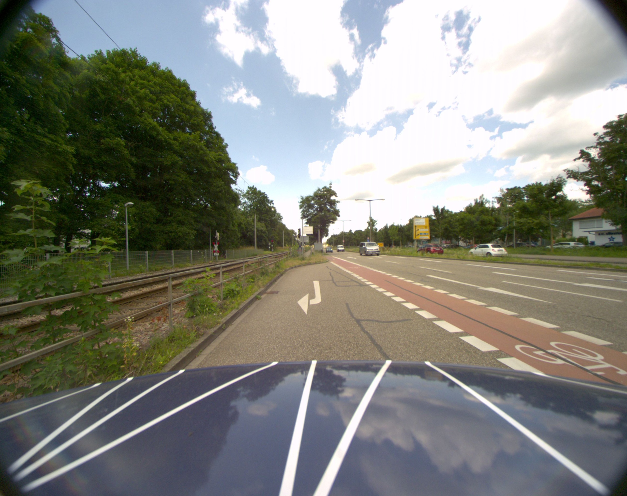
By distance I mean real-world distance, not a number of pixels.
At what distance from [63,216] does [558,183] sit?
41.9 meters

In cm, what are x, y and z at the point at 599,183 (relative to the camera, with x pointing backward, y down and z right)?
(-2483, -752, 3208)

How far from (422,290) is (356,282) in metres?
2.87

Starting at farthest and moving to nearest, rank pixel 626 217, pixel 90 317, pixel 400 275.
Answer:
pixel 626 217
pixel 400 275
pixel 90 317

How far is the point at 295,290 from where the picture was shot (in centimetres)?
850

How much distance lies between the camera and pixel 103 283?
10.7 m

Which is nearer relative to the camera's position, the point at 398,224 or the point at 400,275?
the point at 400,275

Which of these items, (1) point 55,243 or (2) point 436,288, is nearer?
(2) point 436,288

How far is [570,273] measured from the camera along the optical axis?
10122mm

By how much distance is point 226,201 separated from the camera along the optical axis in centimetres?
2556

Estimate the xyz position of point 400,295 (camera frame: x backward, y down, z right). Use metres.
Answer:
(-7.00, 1.44, 2.72)

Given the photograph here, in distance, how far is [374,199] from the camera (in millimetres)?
41511

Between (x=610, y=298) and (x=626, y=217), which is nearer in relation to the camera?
(x=610, y=298)

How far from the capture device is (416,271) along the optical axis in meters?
12.8

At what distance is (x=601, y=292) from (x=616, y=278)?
363 cm

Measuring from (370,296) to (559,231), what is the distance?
85.8 m

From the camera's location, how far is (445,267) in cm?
1430

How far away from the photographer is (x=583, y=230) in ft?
146

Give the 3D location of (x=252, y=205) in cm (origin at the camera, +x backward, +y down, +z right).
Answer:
(-6705, -1379, -1901)

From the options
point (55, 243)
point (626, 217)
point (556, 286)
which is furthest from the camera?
point (626, 217)

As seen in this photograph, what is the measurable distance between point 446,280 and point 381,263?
8965 millimetres

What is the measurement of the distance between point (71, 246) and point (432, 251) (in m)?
53.6

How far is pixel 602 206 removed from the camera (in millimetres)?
24953
